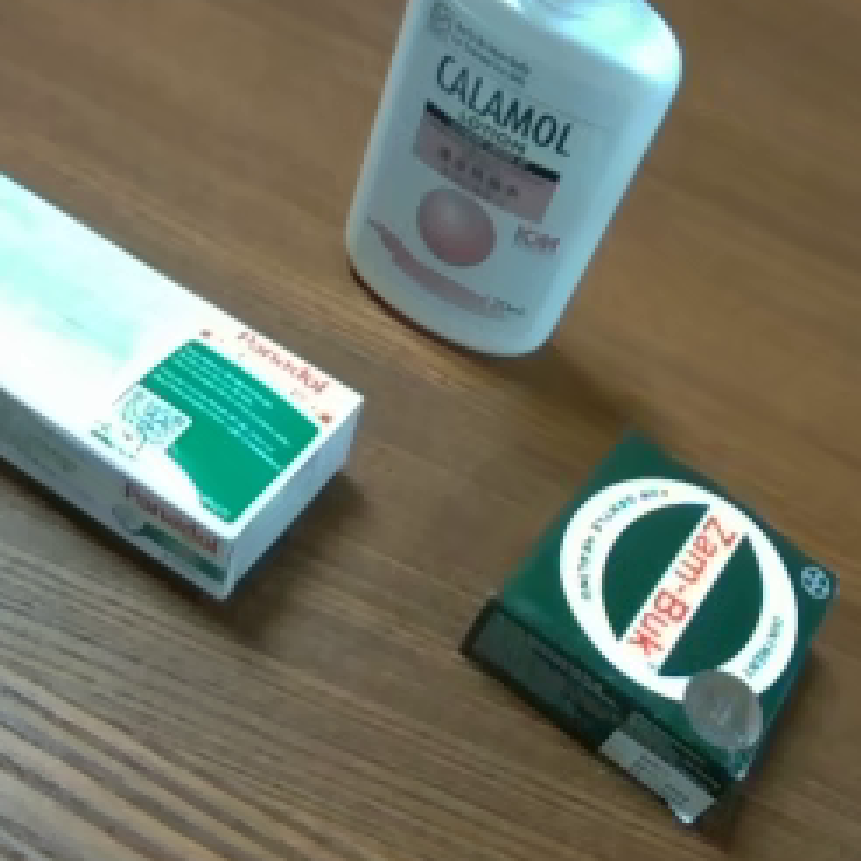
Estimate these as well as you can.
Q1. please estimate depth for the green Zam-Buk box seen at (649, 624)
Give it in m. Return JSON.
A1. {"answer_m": 0.240}

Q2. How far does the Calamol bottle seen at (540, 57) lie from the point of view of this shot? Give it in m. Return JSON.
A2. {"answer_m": 0.239}

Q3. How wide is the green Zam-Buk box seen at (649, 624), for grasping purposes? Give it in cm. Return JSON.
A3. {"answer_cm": 6.1}

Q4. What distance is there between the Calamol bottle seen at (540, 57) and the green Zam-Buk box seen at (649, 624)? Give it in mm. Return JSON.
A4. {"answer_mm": 122}

